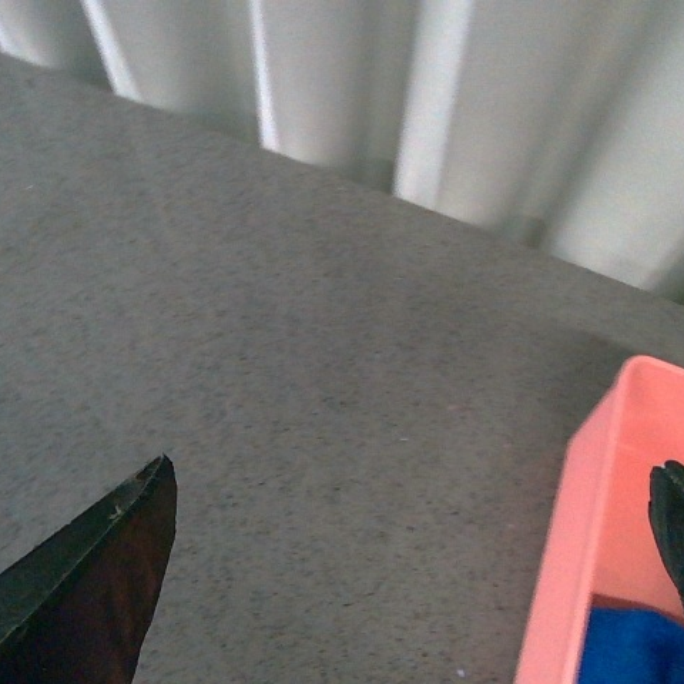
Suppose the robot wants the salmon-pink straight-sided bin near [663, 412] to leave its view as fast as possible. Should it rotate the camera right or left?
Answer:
left
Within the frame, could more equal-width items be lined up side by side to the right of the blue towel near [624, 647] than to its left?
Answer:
no
